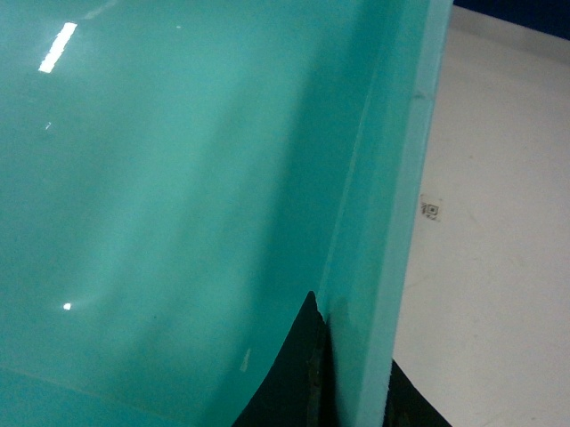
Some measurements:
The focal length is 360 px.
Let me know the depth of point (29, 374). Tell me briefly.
Approximately 15.3 centimetres.
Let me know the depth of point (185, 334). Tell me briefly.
Approximately 15.3 centimetres.
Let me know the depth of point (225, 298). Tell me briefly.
Approximately 15.6 centimetres.
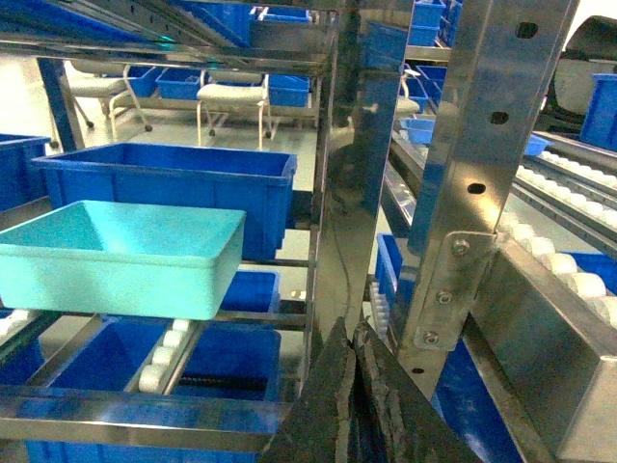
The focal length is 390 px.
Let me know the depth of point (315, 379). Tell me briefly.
Approximately 7.5 centimetres.
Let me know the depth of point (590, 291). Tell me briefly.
Approximately 30.4 centimetres.
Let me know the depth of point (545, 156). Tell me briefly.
Approximately 85.4 centimetres.
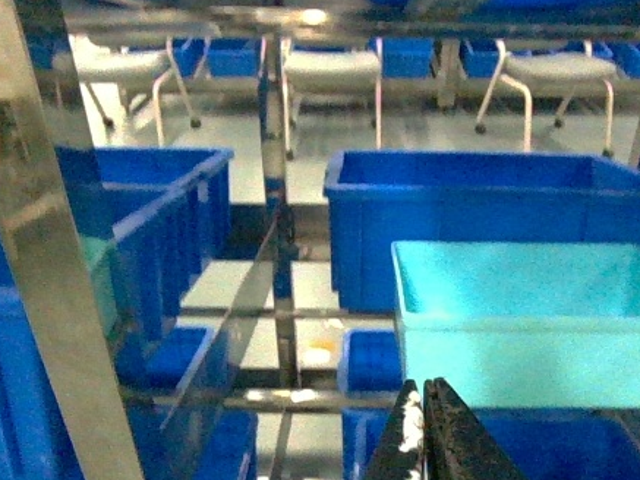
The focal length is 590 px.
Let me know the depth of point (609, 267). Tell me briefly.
Approximately 73.4 centimetres.
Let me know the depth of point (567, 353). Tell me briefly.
Approximately 53.2 centimetres.
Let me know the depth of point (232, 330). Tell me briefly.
Approximately 68.0 centimetres.
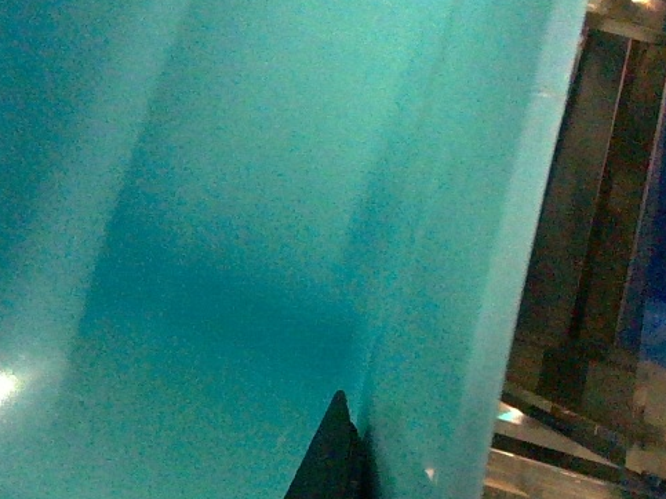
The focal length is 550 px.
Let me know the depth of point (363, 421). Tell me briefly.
Approximately 8.6 centimetres.
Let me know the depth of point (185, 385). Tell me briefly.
Approximately 14.8 centimetres.
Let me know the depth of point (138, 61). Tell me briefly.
Approximately 17.8 centimetres.
